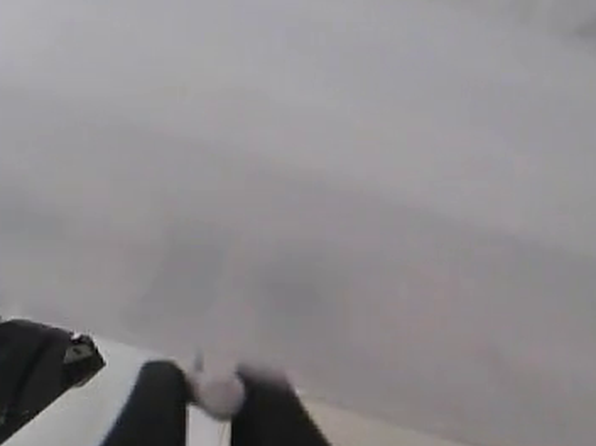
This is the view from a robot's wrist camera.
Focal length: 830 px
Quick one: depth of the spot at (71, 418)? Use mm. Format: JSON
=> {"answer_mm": 855}
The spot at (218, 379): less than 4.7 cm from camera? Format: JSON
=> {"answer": false}
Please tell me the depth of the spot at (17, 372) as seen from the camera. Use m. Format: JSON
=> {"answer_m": 0.312}
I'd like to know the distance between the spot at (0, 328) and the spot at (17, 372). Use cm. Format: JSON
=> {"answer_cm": 1.9}
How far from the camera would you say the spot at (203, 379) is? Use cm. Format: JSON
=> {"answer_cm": 10.9}
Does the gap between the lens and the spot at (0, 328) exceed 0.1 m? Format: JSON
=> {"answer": true}
